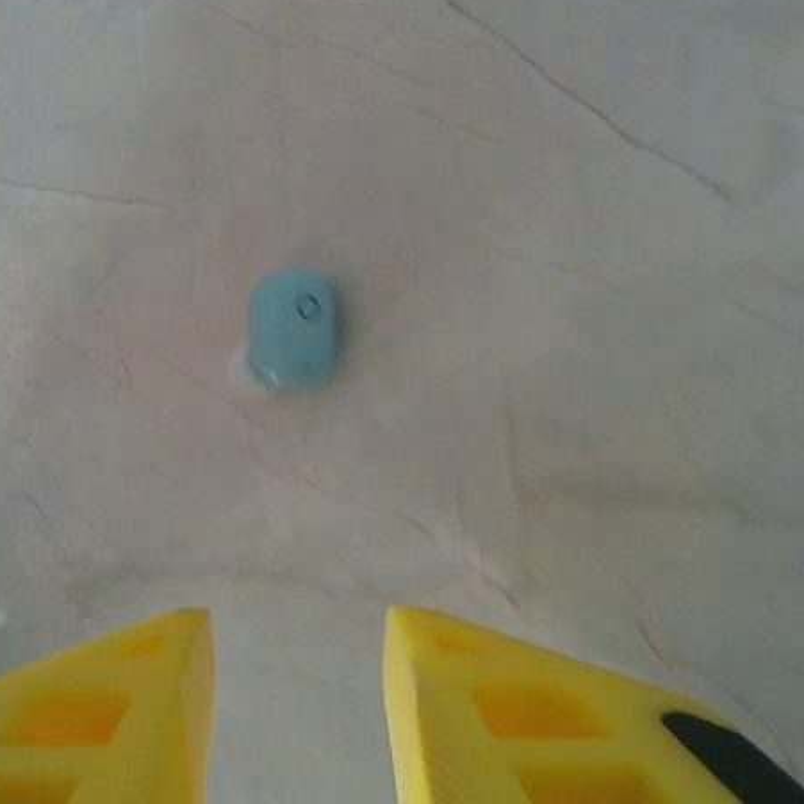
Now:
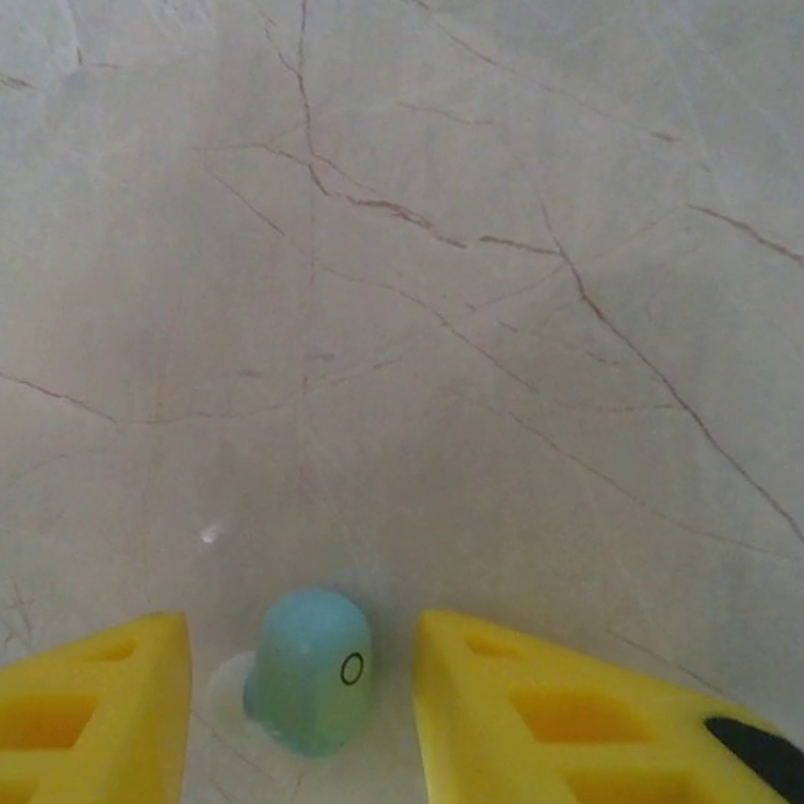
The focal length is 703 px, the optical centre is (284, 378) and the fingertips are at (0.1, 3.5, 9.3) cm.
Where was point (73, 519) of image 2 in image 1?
[148, 286]
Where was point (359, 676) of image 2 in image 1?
[318, 317]
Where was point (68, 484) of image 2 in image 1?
[143, 261]
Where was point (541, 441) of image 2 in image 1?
[433, 121]
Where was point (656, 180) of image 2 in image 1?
out of view
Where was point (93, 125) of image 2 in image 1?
out of view
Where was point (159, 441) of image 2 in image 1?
[195, 209]
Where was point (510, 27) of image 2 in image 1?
out of view
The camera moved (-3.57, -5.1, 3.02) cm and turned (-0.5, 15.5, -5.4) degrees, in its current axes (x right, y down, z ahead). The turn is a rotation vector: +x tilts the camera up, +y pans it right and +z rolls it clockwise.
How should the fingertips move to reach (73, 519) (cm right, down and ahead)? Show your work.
In image 1: (148, 286)
Lens distortion: small
With the camera's turn undone = (148, 286) rotated by (0.5, -15.5, 5.4) degrees = (-55, 248)
Parallax in y = 248 − 519 = -271 px
Pixels from centre = 248 − 378 = -130 px
Depth = (focal length × move down − pixels from centre × move ahead) / parallax = (703 × (-5.1) − (-130) × 3.02) / (-271) = (-3585.3 − (-392.6)) / (-271) = -3192.7 / (-271) = 11.8 cm
Right of the camera = (x − centre x) × depth / focal length = (73 − 284) × 11.8 / 703 = -3.5 cm
Down from the camera = (y − centre y) × depth / focal length = (519 − 378) × 11.8 / 703 = 2.4 cm
From the fingertips = (right, down, depth) − fingertips = (-3.5, 2.4, 11.8) − (0.1, 3.5, 9.3) = (-3.6, -1.1, 2.5) cm
Between the fingers? no
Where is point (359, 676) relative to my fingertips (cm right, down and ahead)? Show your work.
In image 1: (318, 317)
Lens distortion: small
With the camera's turn undone = (318, 317) rotated by (0.5, -15.5, 5.4) degrees = (132, 304)
Parallax in y = 304 − 676 = -372 px
Pixels from centre = 304 − 378 = -74 px
Depth = (focal length × move down − pixels from centre × move ahead) / parallax = (703 × (-5.1) − (-74) × 3.02) / (-372) = (-3585.3 − (-223.48)) / (-372) = -3361.82 / (-372) = 9.0 cm
Right of the camera = (x − centre x) × depth / focal length = (359 − 284) × 9.0 / 703 = 1.0 cm
Down from the camera = (y − centre y) × depth / focal length = (676 − 378) × 9.0 / 703 = 3.8 cm
From the fingertips = (right, down, depth) − fingertips = (1.0, 3.8, 9.0) − (0.1, 3.5, 9.3) = (0.9, 0.3, -0.3) cm
Between the fingers? yes
